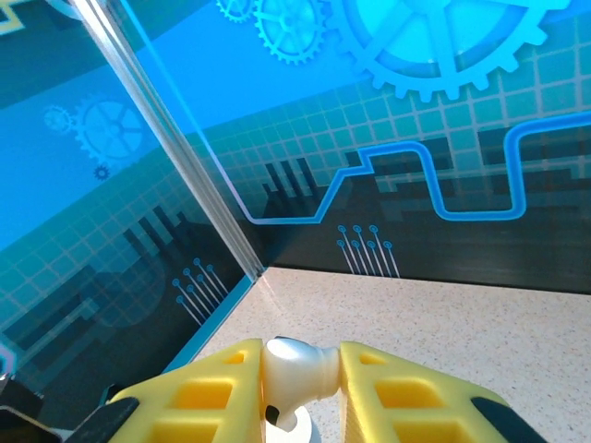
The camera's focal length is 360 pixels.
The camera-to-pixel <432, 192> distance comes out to 589 mm.
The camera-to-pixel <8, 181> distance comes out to 621 mm.
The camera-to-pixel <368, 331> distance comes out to 667 mm.
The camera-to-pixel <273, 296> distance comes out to 874 mm.
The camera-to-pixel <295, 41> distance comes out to 555 mm.
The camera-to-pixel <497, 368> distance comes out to 515 mm.
